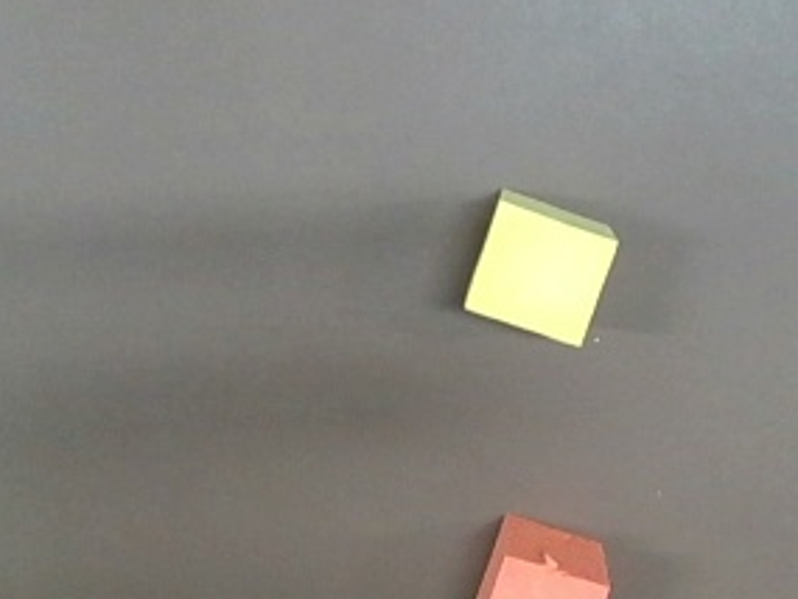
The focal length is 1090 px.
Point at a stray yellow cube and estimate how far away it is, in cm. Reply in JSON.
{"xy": [544, 264], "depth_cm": 54.4}
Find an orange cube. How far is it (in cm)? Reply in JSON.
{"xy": [544, 592], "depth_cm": 57.2}
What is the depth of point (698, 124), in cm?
58.9
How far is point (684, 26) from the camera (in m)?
0.580
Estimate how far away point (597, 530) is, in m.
0.628
